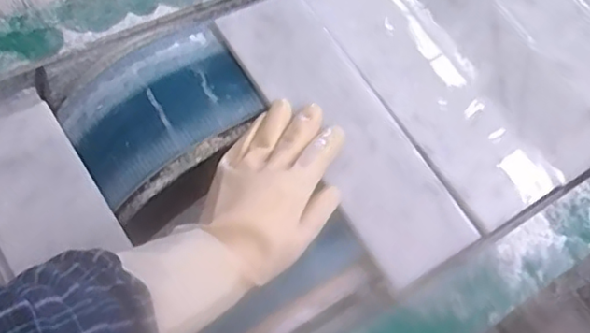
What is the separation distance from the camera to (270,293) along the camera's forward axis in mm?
520

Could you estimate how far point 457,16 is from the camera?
683 millimetres

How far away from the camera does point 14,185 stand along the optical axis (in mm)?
540

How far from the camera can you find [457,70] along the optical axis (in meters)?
0.652

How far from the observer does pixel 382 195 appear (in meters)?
0.560

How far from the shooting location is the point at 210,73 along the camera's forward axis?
58.2 centimetres

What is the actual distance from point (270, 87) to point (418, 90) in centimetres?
14.8

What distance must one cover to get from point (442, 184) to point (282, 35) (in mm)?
207

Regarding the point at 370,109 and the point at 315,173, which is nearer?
the point at 315,173

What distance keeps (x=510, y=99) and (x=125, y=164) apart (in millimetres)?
392

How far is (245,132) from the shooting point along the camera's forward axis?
55.7 centimetres

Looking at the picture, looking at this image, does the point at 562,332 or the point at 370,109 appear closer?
the point at 370,109

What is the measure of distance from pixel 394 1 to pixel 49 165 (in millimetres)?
385

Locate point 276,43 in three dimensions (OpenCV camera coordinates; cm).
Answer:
(-1.8, -11.8, 60.0)

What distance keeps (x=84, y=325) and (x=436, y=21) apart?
0.492m

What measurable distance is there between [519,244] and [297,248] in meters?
0.233

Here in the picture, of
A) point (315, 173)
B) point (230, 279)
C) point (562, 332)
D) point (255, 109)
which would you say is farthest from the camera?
point (562, 332)

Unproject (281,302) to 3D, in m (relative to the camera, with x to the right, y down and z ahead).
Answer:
(-0.012, 0.115, 0.521)

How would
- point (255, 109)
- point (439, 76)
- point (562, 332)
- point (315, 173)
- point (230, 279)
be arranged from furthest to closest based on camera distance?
point (562, 332), point (439, 76), point (255, 109), point (315, 173), point (230, 279)

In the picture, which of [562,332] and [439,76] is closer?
[439,76]

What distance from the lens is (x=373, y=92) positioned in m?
0.601

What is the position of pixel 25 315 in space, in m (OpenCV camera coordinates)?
(-0.139, 0.077, 0.305)

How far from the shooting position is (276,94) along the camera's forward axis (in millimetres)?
581
